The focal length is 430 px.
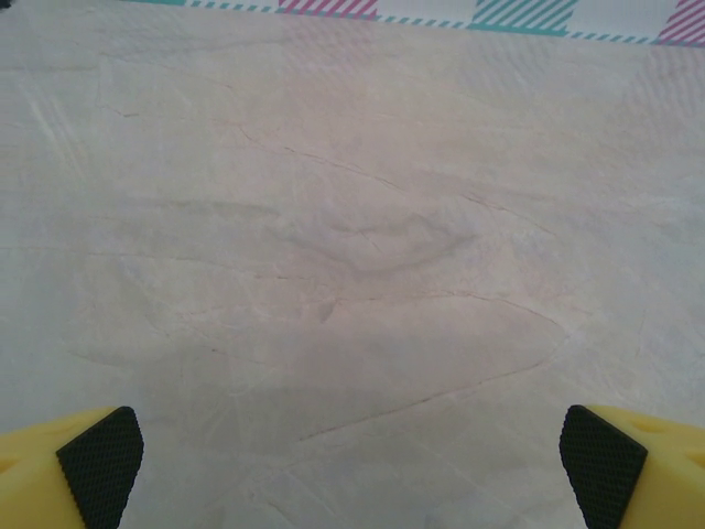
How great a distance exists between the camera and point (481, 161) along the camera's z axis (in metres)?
0.248

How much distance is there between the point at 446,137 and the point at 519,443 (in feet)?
0.582

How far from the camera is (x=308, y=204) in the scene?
217 mm

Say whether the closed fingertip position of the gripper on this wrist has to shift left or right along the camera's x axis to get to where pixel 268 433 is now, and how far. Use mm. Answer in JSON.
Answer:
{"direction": "left", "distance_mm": 28}

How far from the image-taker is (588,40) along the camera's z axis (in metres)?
0.359

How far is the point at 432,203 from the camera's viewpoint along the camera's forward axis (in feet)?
0.734

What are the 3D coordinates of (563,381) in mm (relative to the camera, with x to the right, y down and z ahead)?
(85, 45, 167)

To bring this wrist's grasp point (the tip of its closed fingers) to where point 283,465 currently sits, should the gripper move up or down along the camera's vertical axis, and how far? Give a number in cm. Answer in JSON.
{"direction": "down", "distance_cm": 3.1}

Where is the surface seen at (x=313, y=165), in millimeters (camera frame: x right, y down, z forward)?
(-18, -54, 236)

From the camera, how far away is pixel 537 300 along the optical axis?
19.1 centimetres

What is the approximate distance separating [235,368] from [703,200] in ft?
0.871

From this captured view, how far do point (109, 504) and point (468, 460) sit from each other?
4.36 inches

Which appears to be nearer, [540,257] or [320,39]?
[540,257]

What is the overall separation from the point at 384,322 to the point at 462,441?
5.3cm

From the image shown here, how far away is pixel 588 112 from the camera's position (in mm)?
289

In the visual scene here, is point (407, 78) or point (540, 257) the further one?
point (407, 78)

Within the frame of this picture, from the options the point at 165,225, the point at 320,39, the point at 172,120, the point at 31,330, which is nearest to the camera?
the point at 31,330

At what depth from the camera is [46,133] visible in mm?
236

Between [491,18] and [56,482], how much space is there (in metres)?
0.428

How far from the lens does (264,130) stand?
0.826 ft

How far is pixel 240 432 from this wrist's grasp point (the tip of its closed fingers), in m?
0.070

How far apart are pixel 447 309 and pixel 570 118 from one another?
184 mm

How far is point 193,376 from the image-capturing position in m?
0.159

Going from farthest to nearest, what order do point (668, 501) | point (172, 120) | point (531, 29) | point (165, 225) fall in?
point (531, 29) → point (172, 120) → point (165, 225) → point (668, 501)

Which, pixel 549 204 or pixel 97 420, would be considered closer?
pixel 97 420

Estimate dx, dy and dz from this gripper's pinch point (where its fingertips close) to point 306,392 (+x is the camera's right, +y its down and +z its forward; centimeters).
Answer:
(-1.5, 1.1, 6.5)

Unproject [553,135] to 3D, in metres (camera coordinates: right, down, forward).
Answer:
(0.130, -0.082, 0.269)
